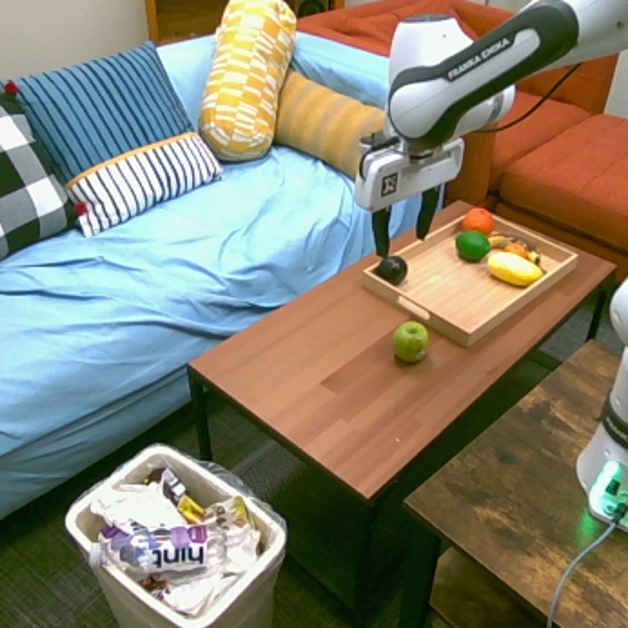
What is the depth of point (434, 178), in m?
1.092
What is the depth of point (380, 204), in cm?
103.0
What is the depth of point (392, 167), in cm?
101.5
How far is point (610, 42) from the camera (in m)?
0.744
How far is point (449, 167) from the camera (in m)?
1.105
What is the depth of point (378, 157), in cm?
100.4
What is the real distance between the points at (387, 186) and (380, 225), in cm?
7.7
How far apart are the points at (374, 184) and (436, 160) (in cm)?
13.2
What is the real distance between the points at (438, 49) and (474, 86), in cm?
15.0
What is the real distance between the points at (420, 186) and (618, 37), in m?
0.389
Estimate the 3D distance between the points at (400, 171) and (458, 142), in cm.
11.3
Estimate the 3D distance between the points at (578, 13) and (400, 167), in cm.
35.2
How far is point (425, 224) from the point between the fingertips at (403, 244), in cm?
4.7
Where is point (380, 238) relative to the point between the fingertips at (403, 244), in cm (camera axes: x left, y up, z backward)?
4.0, 0.6, 4.3
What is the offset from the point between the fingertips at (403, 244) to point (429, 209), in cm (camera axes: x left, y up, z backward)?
-3.8, 5.3, 1.2
